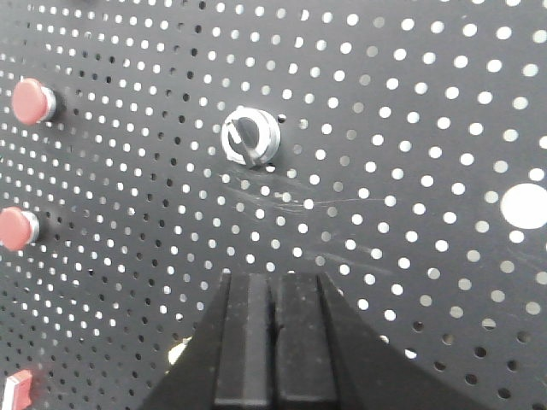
the camera and the toggle switch at (x=249, y=137) more than 20 cm apart?

yep

What distance is the spot at pixel (x=103, y=272) from the camera at?

I'd say 36.4 cm.

Kindly provide the distance between the toggle switch at (x=249, y=137) and the spot at pixel (x=528, y=272).

Roughly 17.1 cm.

